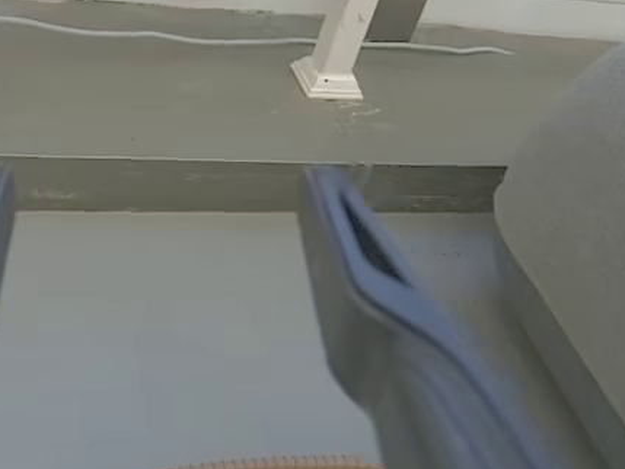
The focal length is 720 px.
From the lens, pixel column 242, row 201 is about 78.2 cm away.
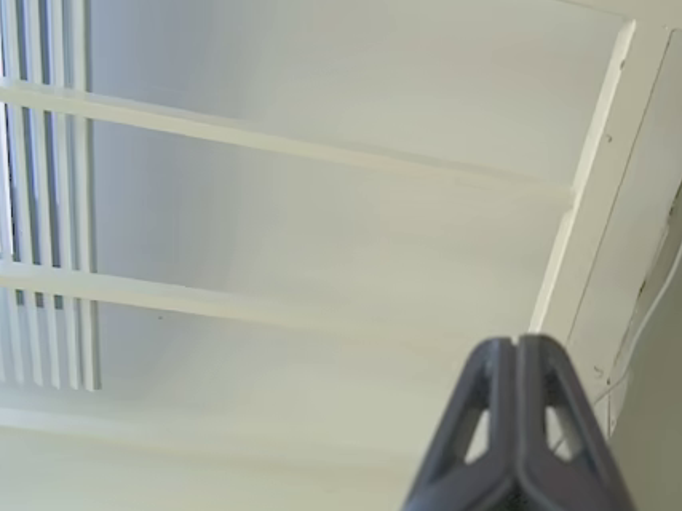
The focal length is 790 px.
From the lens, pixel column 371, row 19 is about 80.7 cm away.
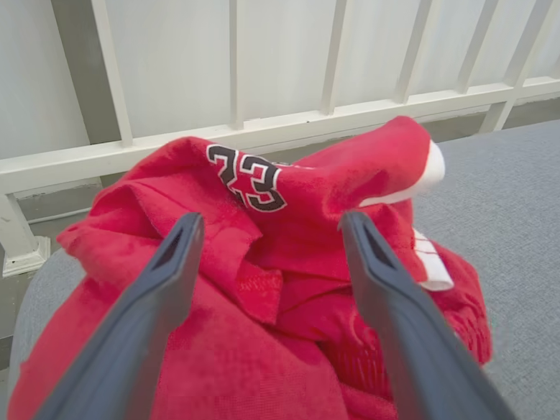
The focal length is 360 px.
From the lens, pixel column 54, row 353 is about 12.6 cm away.
